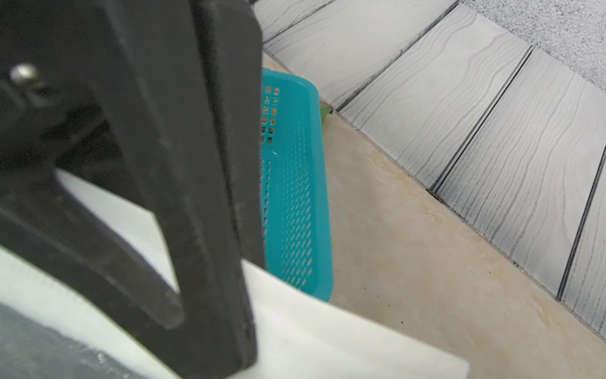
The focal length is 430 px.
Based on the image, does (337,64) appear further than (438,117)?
Yes

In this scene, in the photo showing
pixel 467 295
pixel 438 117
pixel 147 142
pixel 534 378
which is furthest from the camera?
pixel 438 117

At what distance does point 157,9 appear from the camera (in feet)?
0.263

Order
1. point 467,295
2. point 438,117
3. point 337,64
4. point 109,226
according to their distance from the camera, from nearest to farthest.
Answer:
point 109,226
point 467,295
point 438,117
point 337,64

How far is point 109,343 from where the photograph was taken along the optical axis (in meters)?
0.117

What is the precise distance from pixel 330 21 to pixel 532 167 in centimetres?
37.9

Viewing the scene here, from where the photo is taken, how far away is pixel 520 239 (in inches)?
20.38

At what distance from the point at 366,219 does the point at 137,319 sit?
463mm

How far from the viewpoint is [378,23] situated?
608mm

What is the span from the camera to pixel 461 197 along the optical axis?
0.566m

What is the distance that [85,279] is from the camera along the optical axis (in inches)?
4.00

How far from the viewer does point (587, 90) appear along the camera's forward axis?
0.435 meters

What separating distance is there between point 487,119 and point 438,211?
0.138 meters

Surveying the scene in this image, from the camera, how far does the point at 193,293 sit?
0.309ft

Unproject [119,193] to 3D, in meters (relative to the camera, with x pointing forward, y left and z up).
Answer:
(0.118, 0.043, -0.001)

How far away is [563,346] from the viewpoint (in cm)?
44.7

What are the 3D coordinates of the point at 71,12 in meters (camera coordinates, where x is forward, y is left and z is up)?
(0.077, 0.035, 0.027)

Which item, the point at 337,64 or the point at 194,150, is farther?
the point at 337,64

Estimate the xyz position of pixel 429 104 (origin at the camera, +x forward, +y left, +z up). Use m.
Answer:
(0.576, -0.180, 0.112)

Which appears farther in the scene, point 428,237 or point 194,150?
point 428,237

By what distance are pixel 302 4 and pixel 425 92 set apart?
26.7 centimetres

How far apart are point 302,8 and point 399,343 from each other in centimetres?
68.8

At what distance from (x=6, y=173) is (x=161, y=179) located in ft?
0.120
